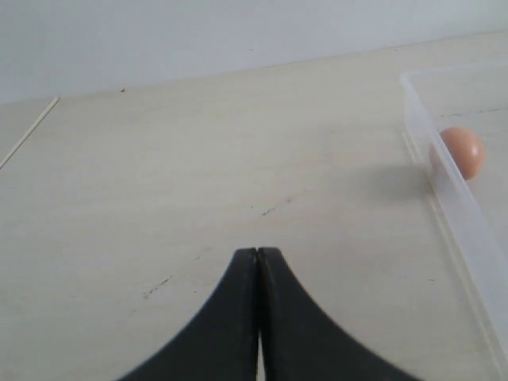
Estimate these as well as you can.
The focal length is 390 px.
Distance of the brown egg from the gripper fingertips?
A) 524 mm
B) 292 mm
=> B
